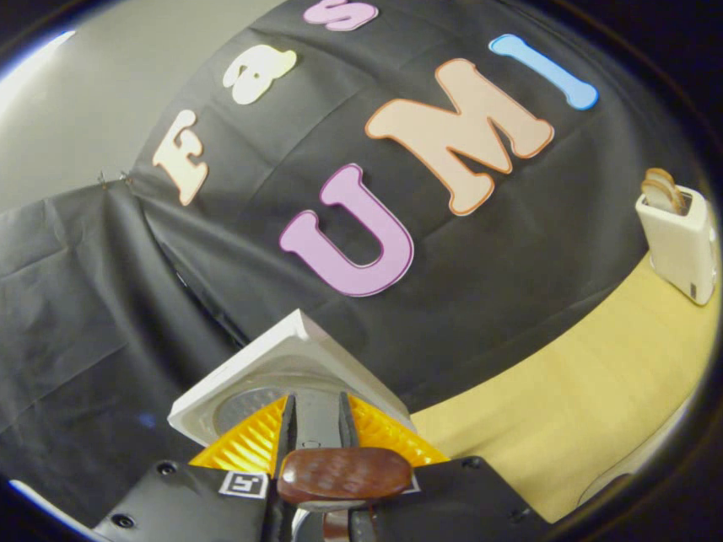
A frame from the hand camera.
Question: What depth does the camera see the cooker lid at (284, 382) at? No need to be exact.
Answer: 205 mm

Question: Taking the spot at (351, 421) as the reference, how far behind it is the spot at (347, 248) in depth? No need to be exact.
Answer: 532 mm

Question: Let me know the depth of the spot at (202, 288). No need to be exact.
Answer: 709 mm

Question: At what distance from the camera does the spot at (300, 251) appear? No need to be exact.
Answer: 665 mm

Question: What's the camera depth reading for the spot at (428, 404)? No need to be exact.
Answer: 673 mm

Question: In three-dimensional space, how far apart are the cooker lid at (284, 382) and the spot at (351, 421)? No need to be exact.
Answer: 124 mm

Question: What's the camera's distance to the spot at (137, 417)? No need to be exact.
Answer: 469 mm

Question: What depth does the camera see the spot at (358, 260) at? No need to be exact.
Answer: 634 mm

